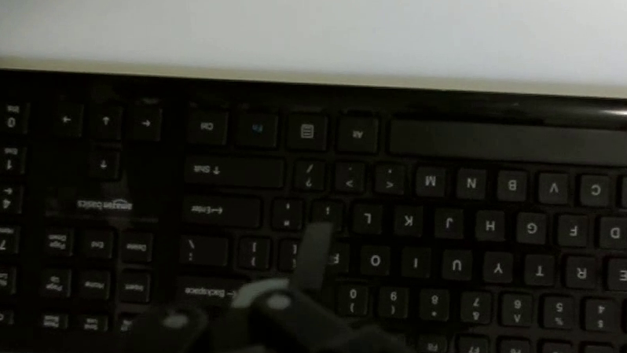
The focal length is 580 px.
what depth is point (610, 90) at
a: 0.144 metres
b: 0.077 metres
c: 0.268 metres
Answer: c
Depth estimate for point (200, 295), please.
a: 0.279 metres
b: 0.071 metres
c: 0.141 metres
Answer: a
How far is point (103, 75) to point (610, 90)?
a: 0.157 metres
b: 0.247 metres
c: 0.100 metres
Answer: b
i need the depth for point (386, 251)
a: 0.058 metres
b: 0.125 metres
c: 0.266 metres
Answer: c
I'm wondering how far point (330, 161) is from point (386, 251).
a: 0.050 metres
b: 0.175 metres
c: 0.076 metres
d: 0.115 metres
Answer: a
i need the depth for point (330, 161)
a: 0.131 metres
b: 0.275 metres
Answer: b
distance camera point (185, 49)
a: 0.301 metres
b: 0.176 metres
c: 0.517 metres
d: 0.886 metres
Answer: a
